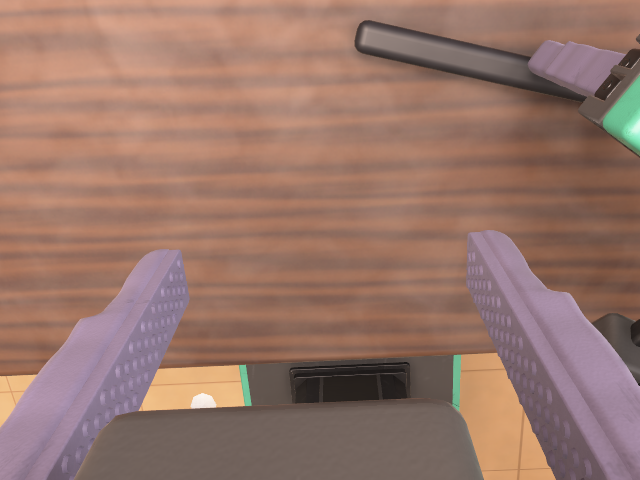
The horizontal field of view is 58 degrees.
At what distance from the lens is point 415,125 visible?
1.138 feet

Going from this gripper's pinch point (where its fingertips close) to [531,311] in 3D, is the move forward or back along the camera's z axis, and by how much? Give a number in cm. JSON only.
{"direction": "back", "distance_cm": 4.8}

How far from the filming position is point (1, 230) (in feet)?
1.24

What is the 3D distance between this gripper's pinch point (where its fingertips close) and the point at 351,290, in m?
0.23

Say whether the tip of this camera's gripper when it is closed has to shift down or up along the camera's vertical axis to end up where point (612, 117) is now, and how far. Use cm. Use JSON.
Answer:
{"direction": "up", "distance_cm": 4.9}

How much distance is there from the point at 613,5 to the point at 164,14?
0.25m

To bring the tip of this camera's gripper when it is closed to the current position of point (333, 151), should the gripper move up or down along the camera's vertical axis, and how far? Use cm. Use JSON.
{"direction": "up", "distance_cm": 6.2}

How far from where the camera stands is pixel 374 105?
34.3 cm

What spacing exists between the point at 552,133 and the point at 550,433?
0.926ft

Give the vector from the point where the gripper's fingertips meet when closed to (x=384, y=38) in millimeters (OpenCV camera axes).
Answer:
(34, -117, 148)

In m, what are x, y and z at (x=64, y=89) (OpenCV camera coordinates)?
(-0.150, -0.089, 0.343)

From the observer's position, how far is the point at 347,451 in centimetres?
4.4

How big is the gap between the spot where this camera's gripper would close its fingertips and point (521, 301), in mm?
60

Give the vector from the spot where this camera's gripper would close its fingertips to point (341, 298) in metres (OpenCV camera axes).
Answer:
(0.013, 0.032, 0.225)

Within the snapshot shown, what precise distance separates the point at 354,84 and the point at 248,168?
0.269 feet

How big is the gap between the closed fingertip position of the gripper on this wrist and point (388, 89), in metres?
0.20

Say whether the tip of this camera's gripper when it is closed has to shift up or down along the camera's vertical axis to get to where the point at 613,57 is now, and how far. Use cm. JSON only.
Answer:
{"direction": "up", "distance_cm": 8.1}

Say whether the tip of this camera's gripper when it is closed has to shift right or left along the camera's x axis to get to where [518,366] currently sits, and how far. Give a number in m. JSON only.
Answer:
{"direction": "right", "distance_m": 0.039}

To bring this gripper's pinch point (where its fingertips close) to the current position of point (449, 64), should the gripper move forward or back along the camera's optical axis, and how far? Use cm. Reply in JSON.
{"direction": "forward", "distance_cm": 15.3}

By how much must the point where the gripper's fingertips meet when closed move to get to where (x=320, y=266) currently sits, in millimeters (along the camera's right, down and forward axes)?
(-1, 10, 216)
